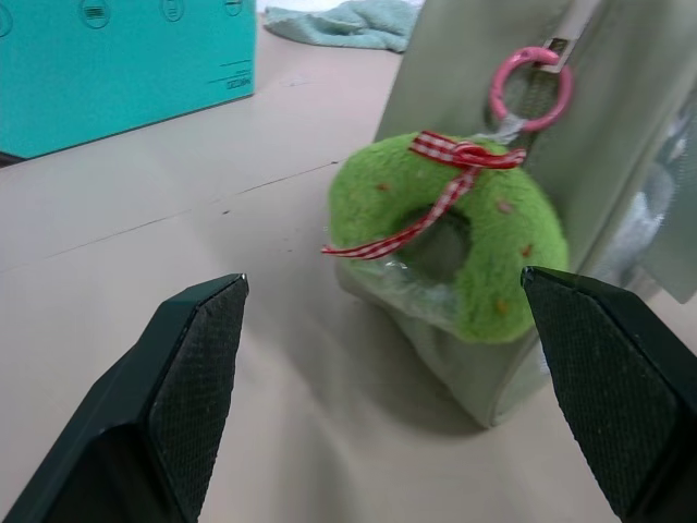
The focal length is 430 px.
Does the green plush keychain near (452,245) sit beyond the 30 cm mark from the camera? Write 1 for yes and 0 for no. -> 0
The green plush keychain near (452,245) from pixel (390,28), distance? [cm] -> They're about 54.4 cm apart.
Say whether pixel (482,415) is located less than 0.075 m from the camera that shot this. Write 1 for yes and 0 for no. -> 0
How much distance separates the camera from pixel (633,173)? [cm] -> It's about 11.4 cm away.
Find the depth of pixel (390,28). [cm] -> Approximately 58.0 cm.
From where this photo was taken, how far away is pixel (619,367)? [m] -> The camera is 0.067 m from pixel (619,367).
